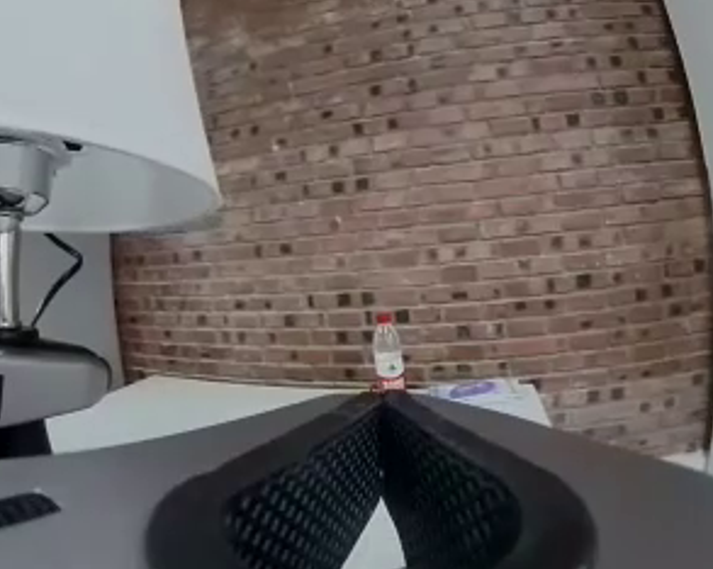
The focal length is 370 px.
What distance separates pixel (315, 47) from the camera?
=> 1053 mm
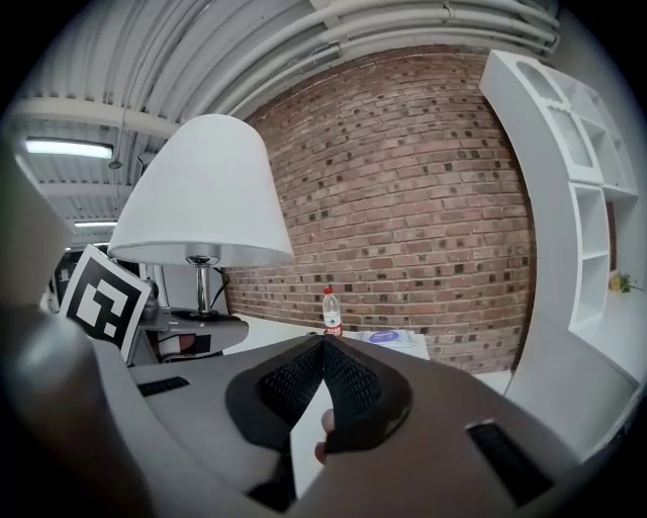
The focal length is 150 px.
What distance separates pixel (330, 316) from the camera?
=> 541 mm
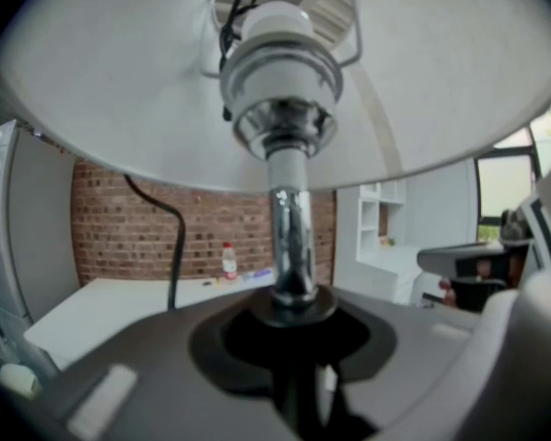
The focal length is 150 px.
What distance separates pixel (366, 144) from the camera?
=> 112 mm
